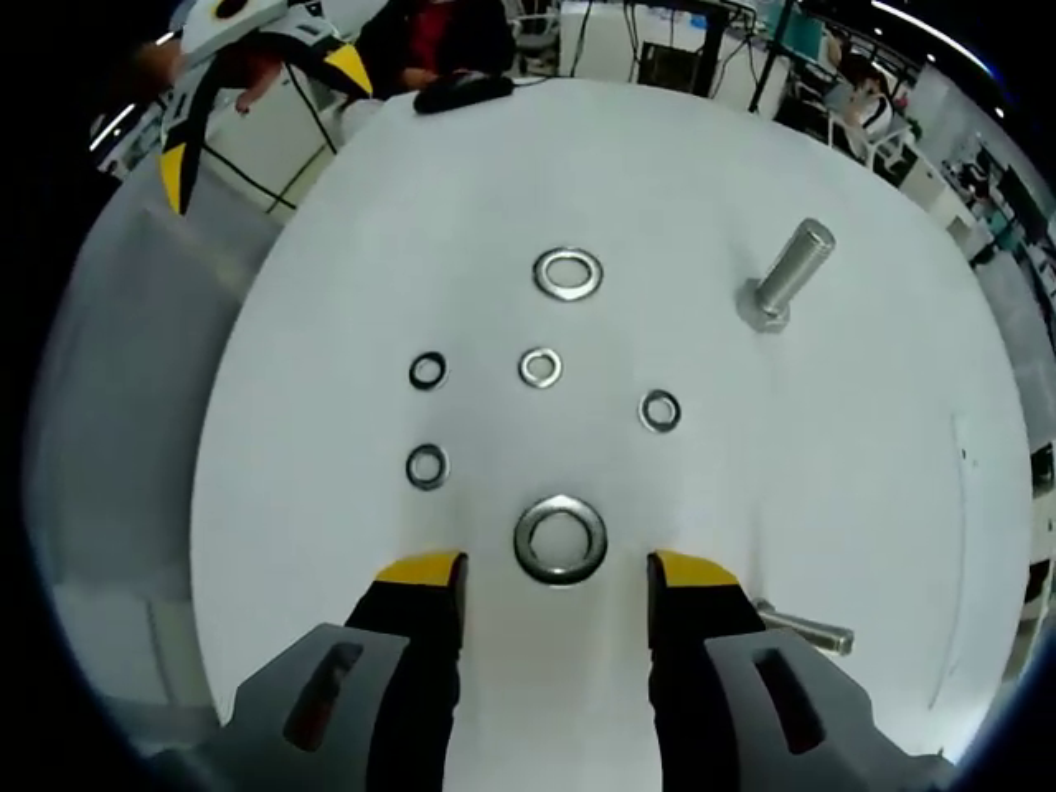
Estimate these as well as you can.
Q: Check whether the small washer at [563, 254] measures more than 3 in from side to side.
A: Nope
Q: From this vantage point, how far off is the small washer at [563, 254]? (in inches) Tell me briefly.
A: From the viewpoint of this photo, the small washer at [563, 254] is 6.9 in away.
